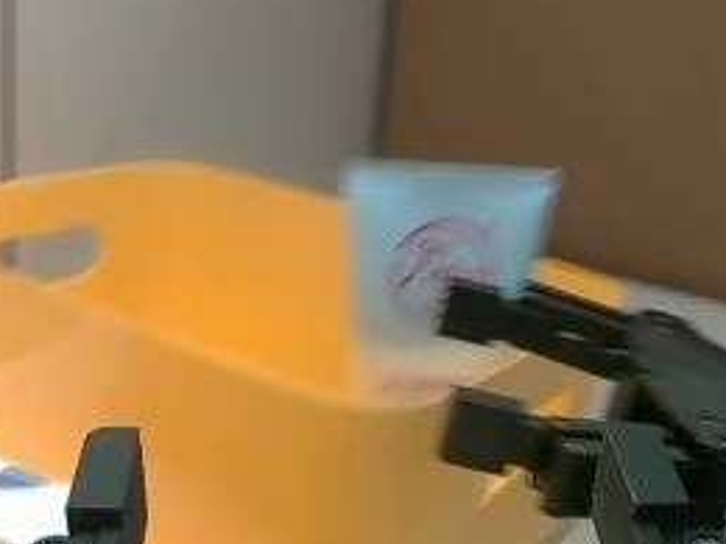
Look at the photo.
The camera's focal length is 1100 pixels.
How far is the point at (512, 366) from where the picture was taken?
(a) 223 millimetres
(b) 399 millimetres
b
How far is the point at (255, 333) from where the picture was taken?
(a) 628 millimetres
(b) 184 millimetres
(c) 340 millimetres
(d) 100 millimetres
a
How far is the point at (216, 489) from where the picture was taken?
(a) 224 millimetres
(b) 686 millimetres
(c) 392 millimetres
c
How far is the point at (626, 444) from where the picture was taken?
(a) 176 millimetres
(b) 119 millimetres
a
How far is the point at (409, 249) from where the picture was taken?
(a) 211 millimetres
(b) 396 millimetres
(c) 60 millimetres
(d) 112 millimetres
b
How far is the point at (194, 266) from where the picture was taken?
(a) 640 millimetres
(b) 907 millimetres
a
